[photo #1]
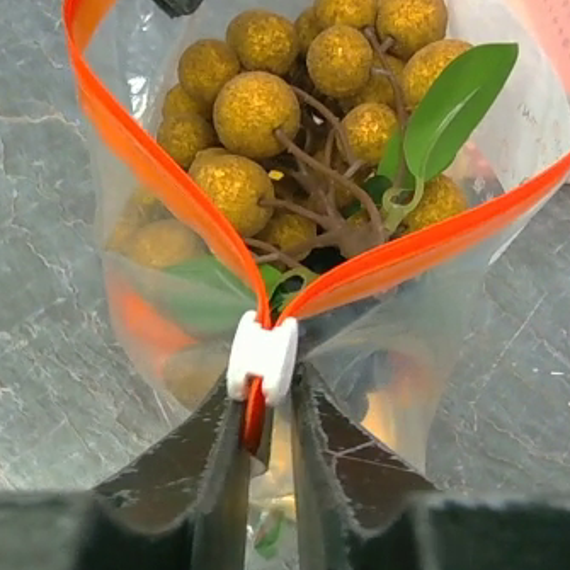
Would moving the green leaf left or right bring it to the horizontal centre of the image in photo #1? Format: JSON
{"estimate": "left"}
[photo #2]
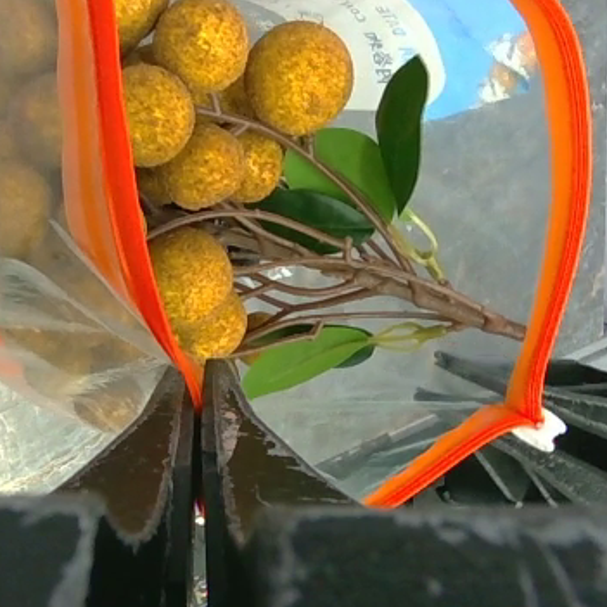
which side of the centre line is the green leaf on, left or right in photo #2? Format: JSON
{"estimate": "right"}
